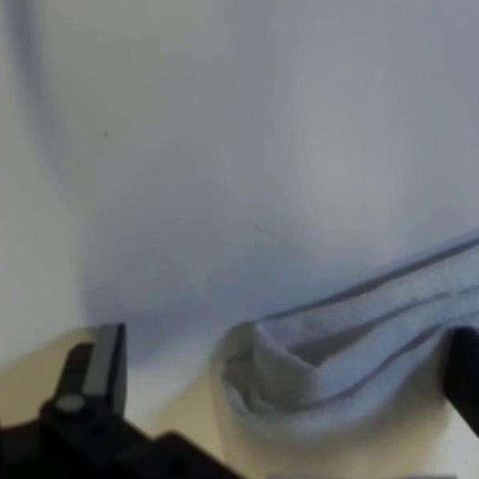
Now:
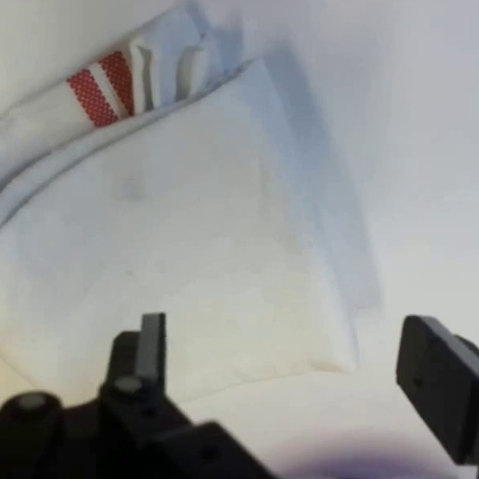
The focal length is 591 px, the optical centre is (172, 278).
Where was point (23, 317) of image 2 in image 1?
out of view
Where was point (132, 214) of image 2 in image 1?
out of view
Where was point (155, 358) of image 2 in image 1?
on the gripper
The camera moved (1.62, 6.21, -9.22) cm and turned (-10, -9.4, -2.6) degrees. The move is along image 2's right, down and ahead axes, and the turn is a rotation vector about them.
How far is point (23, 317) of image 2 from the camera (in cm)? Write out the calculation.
Same point in image 1: out of view, so can't triangulate
Depth by eye ≈ 32.0 cm
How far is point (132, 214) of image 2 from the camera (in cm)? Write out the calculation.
Same point in image 1: out of view, so can't triangulate
Depth by eye ≈ 28.5 cm
